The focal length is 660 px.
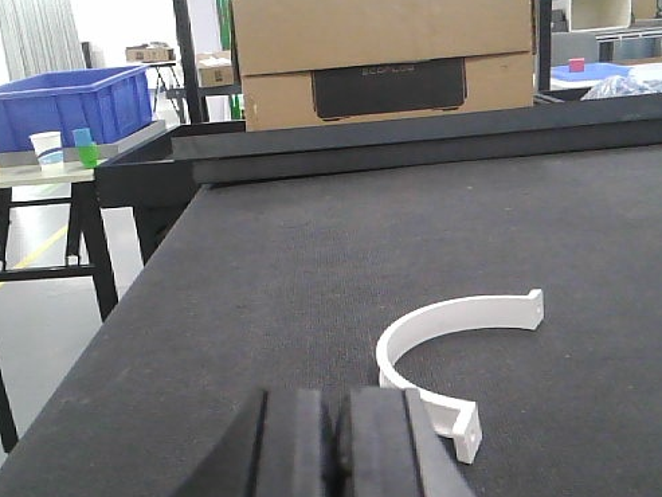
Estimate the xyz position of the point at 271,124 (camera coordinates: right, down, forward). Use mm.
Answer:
(-94, -198, 1056)

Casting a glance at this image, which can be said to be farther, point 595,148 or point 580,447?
point 595,148

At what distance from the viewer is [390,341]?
465 mm

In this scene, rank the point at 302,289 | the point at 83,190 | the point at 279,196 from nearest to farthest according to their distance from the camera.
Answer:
the point at 302,289 → the point at 279,196 → the point at 83,190

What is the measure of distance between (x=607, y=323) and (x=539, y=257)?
0.489 feet

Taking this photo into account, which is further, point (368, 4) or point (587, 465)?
point (368, 4)

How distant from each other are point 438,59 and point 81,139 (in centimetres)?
85.7

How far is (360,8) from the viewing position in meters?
1.015

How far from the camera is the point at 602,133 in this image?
105.3 centimetres

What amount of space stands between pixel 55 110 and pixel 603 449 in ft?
5.018

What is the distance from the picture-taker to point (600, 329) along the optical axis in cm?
49.2

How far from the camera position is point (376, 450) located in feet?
0.295

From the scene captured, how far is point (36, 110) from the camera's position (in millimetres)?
1587

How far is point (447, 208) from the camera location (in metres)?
0.819

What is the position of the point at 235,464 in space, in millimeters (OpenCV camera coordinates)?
(-13, 28, 88)

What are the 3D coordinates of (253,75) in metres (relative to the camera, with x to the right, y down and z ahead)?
(-0.122, -0.270, 1.038)

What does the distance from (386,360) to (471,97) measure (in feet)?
2.354

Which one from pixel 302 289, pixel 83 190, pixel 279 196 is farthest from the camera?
pixel 83 190

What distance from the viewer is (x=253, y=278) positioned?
661mm

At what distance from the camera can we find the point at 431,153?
3.470 ft

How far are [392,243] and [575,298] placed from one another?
8.71 inches

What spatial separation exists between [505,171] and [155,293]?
557mm

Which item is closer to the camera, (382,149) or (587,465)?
(587,465)
